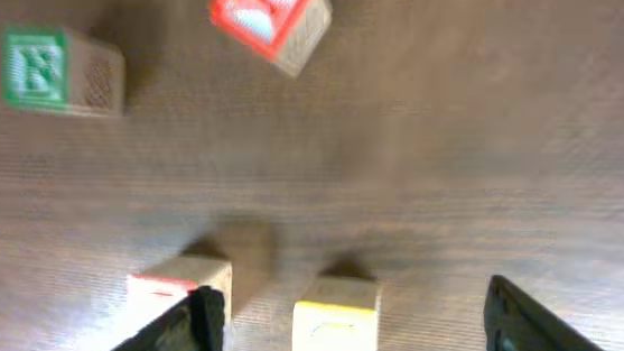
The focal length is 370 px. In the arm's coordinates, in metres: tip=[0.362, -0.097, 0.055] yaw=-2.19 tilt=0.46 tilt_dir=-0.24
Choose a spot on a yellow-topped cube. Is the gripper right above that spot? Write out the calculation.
Yellow-topped cube: at (337, 307)
Going straight down, the gripper lands at: (366, 249)
Error right in the picture ≈ -0.007 m
Error up in the picture ≈ -0.016 m
Picture right, in the arm's axes = (cos(yaw), sin(yaw)) = (cos(-2.19), sin(-2.19)) = (-0.580, -0.814)
Picture up, in the arm's axes = (-sin(yaw), cos(yaw)) = (0.814, -0.580)
Move = error right × picture right + error up × picture up = -0.007 × (-0.580, -0.814) + (-0.016) × (0.814, -0.580) = (-0.009, 0.015) m
Goal = tip + move = (0.362, -0.097) + (-0.009, 0.015) = (0.353, -0.082) m
Distance to move = √((-0.009)² + 0.015²) = 0.017 m
Lined up (within 0.02 m)? 0.017 < 0.02, so yes
